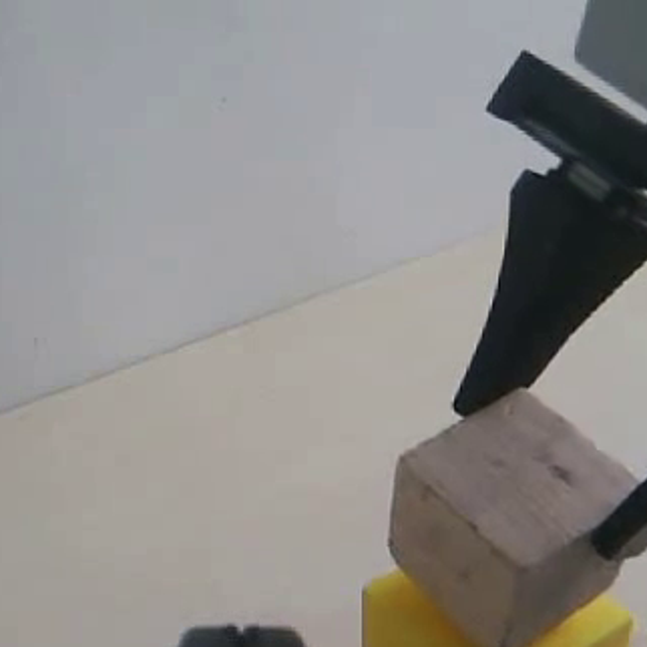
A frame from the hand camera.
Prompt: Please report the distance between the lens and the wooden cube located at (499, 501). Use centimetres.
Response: 28.5

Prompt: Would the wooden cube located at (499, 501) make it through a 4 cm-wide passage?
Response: No.

